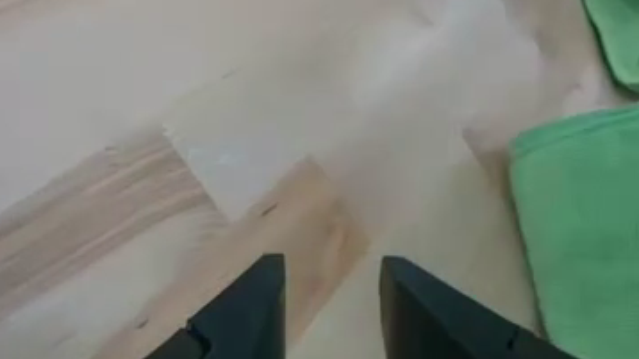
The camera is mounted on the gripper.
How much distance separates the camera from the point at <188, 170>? It's 18.6 centimeters away.
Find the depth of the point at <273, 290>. 8.9 centimeters.
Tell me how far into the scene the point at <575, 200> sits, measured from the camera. I'd estimate 27.9 centimeters.
